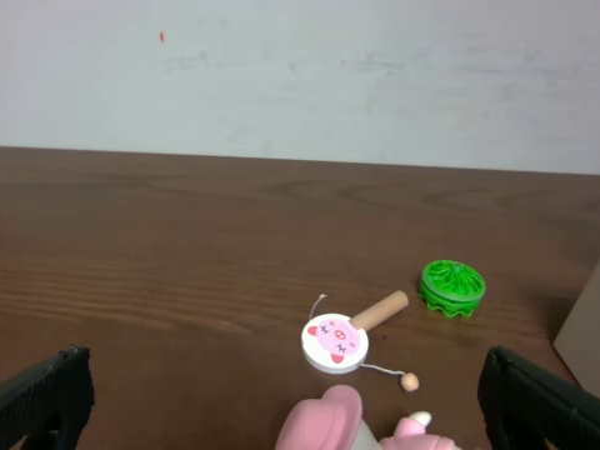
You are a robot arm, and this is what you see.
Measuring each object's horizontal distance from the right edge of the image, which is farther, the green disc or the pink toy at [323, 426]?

the pink toy

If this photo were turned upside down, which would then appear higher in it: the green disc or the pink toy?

the pink toy

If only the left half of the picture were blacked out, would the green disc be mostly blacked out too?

no

